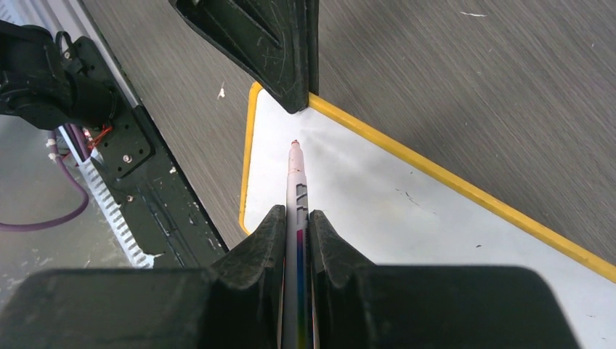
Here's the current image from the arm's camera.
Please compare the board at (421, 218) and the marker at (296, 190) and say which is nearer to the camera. The marker.
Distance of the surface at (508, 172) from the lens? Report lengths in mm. 316 millimeters.
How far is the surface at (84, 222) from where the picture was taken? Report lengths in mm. 436 millimeters.
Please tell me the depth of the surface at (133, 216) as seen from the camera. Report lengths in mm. 417 millimeters.
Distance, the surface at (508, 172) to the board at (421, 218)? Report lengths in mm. 197 millimeters.
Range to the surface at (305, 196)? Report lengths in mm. 144 millimeters.
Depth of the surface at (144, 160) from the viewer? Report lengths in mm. 409 millimeters.
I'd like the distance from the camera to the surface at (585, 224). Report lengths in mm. 300 millimeters.
